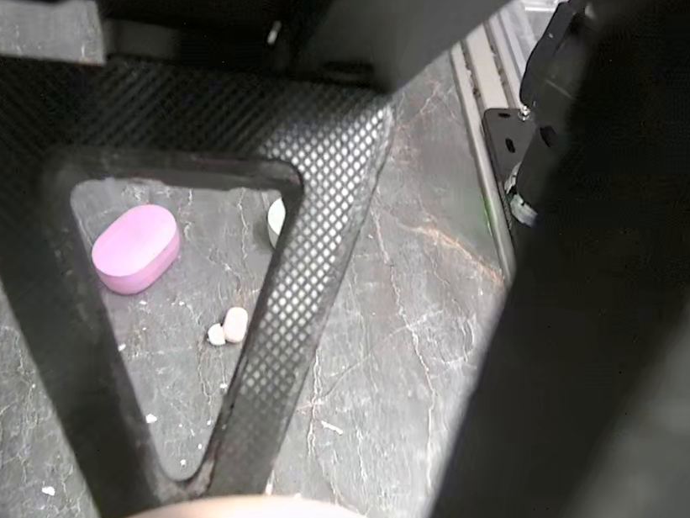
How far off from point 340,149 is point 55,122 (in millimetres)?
43

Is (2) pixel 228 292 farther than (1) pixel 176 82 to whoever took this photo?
Yes

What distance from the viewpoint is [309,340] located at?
91 millimetres

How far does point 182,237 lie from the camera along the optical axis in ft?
1.331

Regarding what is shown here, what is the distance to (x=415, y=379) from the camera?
356mm

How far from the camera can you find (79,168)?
0.288 feet

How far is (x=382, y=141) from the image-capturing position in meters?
0.096

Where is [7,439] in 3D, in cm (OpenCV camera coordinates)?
(-19.1, 9.6, 31.3)

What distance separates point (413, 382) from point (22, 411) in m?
0.235

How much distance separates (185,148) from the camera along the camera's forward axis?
88 mm

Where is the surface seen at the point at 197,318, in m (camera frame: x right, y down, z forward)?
(-0.096, 0.037, 0.368)

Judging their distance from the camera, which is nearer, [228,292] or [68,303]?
[68,303]

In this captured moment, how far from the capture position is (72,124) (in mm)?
84

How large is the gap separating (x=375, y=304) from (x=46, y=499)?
0.223 m

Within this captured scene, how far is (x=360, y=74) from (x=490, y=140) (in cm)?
41.4

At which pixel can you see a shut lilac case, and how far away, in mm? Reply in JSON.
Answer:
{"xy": [137, 249], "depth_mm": 365}

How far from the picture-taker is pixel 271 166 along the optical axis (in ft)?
0.301
